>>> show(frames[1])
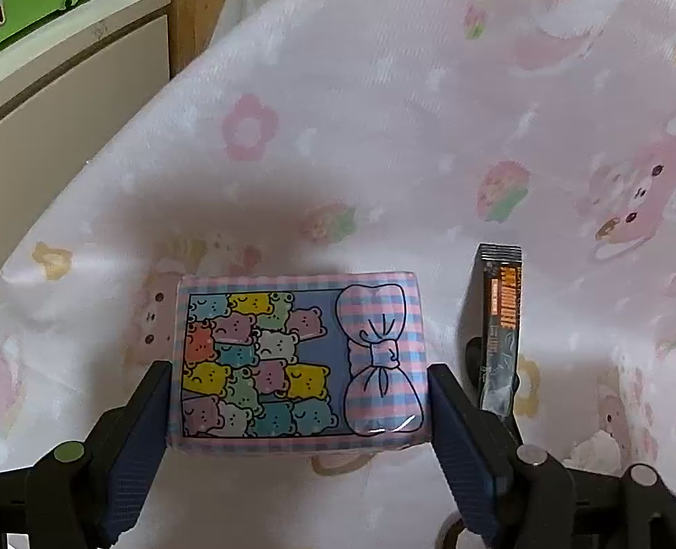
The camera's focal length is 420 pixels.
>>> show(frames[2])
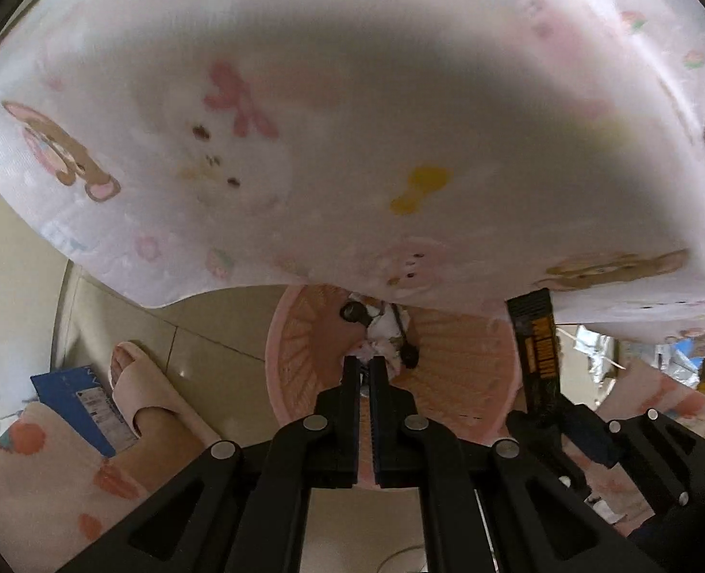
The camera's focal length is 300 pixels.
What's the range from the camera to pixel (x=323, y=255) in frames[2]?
Roughly 170 millimetres
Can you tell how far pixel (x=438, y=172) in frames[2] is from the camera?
Roughly 73 millimetres
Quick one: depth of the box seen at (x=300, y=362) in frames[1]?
Roughly 109 millimetres
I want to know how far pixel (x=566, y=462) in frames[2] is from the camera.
Roughly 83 millimetres
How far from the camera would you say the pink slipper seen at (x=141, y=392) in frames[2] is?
Roughly 341 millimetres
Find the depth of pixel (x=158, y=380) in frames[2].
Roughly 373 millimetres
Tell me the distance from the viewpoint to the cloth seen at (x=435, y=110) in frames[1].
Roughly 151 millimetres
